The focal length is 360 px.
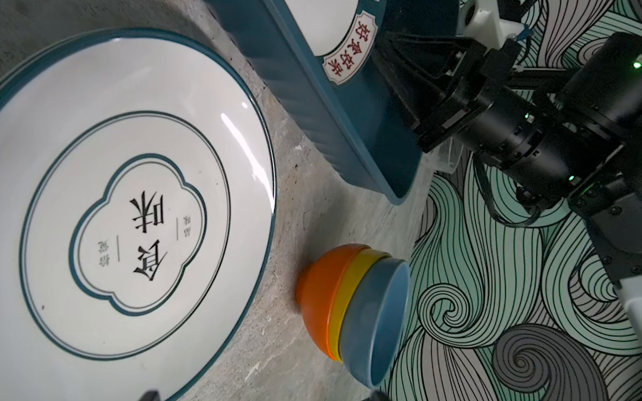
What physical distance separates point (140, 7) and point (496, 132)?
288 millimetres

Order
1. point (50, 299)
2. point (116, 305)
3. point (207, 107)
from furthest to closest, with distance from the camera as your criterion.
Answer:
point (207, 107) → point (116, 305) → point (50, 299)

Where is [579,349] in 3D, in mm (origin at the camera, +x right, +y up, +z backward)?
(460, -254, -749)

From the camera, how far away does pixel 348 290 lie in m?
0.337

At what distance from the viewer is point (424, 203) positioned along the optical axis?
81.7 centimetres

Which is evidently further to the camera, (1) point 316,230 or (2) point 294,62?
(1) point 316,230

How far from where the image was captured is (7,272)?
133 mm

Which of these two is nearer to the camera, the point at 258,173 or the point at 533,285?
the point at 258,173

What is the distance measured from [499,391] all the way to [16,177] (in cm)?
86.3

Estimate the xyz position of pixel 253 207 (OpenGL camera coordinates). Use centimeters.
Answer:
(-5.1, -0.5, -26.3)

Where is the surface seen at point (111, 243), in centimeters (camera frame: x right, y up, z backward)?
(-11.1, -2.1, -17.8)

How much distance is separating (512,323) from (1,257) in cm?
85.4

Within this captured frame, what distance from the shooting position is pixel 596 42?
30.21 inches

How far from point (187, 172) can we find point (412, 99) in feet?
0.739

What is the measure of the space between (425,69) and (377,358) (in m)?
0.268

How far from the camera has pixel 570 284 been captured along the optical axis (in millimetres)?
778

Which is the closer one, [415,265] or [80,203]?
[80,203]

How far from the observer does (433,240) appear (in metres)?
0.877

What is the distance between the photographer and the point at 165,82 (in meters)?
0.183

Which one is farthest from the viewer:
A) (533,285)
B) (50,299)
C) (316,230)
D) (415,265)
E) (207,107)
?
(415,265)

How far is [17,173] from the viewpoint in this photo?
0.128 m

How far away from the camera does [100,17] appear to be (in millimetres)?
163

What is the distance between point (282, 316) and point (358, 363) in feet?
0.293
